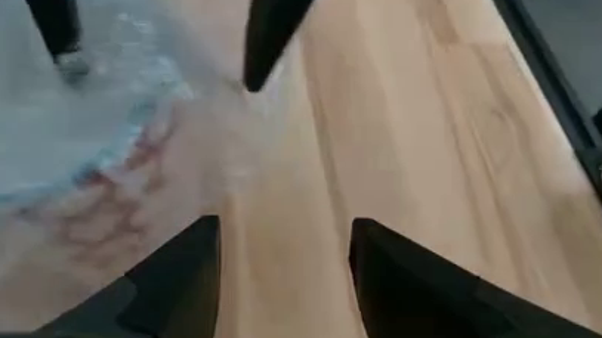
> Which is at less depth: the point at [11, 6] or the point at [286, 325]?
The point at [286, 325]
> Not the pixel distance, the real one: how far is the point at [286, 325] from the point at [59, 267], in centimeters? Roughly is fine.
10 centimeters
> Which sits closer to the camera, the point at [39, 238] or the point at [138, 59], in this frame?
The point at [39, 238]
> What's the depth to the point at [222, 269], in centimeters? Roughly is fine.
21 centimeters
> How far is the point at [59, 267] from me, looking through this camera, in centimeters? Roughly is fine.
20 centimeters
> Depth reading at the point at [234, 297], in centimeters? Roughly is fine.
20 centimeters
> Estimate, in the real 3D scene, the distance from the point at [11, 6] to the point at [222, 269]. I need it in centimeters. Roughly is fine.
21 centimeters
